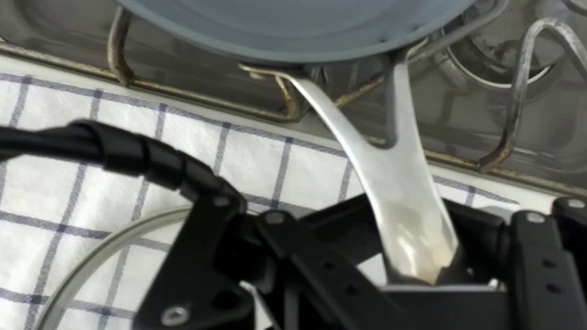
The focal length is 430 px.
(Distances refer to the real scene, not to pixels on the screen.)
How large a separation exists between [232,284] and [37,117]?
204 mm

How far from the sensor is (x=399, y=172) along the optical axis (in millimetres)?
127

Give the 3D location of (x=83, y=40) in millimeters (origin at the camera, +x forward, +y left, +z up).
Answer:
(269, 130, 78)

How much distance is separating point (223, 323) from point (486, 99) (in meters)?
0.259

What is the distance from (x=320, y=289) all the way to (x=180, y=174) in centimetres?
6.8

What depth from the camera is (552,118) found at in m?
0.287

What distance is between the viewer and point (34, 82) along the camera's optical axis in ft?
0.807

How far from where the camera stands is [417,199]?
12.5cm

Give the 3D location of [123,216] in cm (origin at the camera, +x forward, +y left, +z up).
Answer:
(24.5, 9.5, -2.9)

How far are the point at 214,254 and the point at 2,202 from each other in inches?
7.74

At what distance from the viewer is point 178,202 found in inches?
9.74

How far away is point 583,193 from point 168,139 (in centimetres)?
26.3

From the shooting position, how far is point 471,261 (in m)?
0.128

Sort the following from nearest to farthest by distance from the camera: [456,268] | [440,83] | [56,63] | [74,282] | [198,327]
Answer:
[198,327], [456,268], [74,282], [56,63], [440,83]

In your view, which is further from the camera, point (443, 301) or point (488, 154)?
point (488, 154)

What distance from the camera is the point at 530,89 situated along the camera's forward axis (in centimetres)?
28.7

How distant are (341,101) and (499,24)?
13.1 cm

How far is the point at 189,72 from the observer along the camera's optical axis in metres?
0.271

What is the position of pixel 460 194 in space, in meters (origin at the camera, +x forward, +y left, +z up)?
(0.256, -0.101, -0.018)

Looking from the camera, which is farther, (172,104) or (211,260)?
(172,104)

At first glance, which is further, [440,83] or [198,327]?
[440,83]

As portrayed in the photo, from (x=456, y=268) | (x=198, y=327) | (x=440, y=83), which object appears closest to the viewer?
(x=198, y=327)

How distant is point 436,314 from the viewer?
0.087 metres
